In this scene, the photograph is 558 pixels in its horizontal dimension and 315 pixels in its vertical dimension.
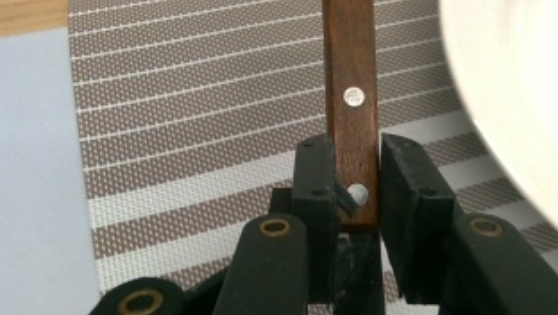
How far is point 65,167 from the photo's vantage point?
16.2cm

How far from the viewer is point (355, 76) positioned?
101 mm

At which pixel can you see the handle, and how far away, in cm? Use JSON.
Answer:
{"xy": [349, 63], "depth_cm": 10.3}

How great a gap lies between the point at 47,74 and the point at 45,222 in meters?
0.066

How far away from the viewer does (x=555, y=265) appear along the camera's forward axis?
0.473 ft

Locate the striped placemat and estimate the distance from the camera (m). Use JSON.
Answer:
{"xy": [206, 110], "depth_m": 0.170}

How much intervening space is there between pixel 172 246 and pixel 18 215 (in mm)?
59

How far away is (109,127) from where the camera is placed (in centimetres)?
16.8

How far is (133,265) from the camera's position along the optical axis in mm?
148

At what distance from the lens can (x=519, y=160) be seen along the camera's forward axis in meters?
0.128

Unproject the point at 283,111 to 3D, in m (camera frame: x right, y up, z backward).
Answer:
(0.002, 0.020, -0.169)

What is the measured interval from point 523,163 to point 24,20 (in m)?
0.241

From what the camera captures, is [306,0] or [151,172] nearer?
[151,172]

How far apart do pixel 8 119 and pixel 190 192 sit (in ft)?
0.271

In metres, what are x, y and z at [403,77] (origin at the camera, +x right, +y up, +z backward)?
(0.058, 0.037, -0.175)

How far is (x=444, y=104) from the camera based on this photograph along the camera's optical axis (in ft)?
0.557

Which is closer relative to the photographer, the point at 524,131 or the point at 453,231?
the point at 453,231

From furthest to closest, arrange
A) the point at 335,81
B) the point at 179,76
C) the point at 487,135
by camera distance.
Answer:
1. the point at 179,76
2. the point at 487,135
3. the point at 335,81

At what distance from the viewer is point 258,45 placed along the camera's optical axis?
0.182 metres
